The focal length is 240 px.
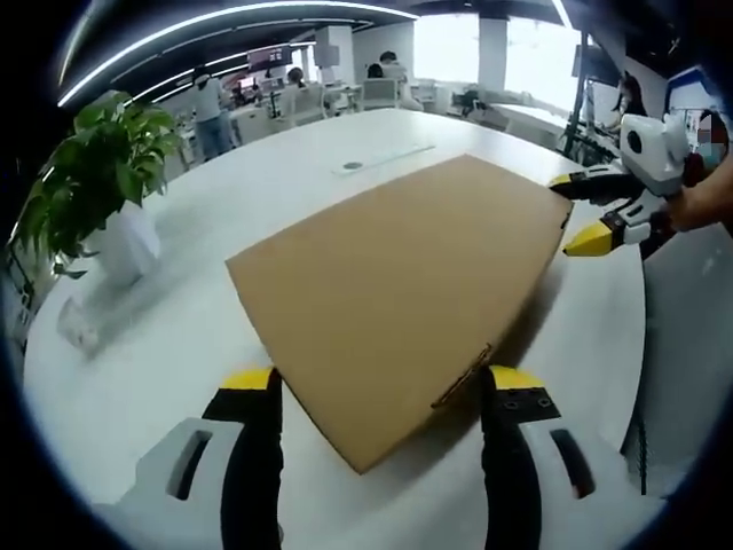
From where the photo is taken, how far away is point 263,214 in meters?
0.363

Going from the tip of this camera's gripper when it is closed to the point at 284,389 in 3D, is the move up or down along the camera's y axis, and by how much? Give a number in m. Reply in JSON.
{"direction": "down", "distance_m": 0.052}

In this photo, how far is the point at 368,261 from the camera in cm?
14.2

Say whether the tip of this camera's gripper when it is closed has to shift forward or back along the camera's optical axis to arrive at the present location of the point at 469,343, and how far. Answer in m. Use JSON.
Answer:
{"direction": "back", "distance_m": 0.021}

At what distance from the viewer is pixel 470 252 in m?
0.147

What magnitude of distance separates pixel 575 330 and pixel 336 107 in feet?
14.441

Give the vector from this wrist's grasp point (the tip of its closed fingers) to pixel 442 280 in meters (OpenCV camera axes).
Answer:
(0.039, -0.043, 0.007)

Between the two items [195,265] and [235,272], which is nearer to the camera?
[235,272]

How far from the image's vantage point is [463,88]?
11.859ft

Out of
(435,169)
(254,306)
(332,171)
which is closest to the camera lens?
(254,306)

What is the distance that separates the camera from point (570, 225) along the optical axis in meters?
0.323

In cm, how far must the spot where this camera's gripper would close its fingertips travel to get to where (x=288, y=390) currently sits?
10.2

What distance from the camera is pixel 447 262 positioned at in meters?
0.141

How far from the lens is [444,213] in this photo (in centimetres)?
17.7

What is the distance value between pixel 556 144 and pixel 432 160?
242.3 centimetres

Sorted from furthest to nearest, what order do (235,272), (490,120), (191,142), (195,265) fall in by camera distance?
(490,120) > (191,142) > (195,265) > (235,272)

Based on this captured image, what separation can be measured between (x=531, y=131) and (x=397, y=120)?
1.893m

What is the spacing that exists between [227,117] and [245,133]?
1.446 feet

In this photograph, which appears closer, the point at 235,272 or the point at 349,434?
the point at 349,434

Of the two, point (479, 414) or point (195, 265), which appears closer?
point (479, 414)

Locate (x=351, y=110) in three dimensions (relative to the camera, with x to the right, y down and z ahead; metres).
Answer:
(-0.420, -2.576, 3.432)

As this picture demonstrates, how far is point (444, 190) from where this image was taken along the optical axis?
203 millimetres

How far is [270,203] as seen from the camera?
388 millimetres

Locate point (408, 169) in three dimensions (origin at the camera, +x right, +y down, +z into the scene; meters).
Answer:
(0.064, -0.194, 0.459)

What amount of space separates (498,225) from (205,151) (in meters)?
2.872

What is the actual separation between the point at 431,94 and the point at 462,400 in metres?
5.054

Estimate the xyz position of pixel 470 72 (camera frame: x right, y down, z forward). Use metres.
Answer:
(1.884, -3.878, 3.457)
